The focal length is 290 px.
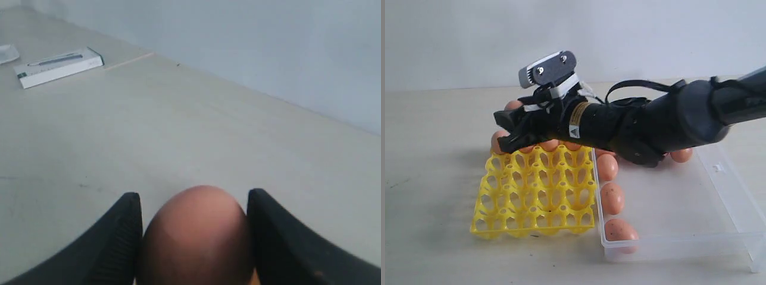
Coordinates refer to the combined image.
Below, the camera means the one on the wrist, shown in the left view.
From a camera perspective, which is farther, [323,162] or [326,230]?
[323,162]

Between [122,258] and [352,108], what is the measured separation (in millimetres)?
429

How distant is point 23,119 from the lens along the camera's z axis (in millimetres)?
557

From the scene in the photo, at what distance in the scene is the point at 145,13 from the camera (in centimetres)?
74.1

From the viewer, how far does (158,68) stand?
706 mm

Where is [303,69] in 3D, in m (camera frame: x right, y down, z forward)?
(0.179, -0.097, 0.464)

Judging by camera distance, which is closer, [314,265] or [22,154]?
[314,265]

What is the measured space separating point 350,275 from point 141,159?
0.374 m

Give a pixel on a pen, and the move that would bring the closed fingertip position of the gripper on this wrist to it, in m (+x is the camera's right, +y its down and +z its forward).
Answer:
(70, 58), offset (-0.304, -0.221, 0.632)

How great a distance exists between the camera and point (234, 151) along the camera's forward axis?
41.4 centimetres

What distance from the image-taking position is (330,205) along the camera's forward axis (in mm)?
322

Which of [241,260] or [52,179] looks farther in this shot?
[52,179]

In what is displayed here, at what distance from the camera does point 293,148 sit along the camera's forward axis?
408 mm

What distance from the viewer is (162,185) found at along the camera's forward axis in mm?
372

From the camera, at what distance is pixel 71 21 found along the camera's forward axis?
117.3cm

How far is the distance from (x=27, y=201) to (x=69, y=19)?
1.005m

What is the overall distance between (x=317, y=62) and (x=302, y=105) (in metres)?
0.081

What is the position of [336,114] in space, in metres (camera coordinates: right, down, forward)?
(0.224, -0.025, 0.453)
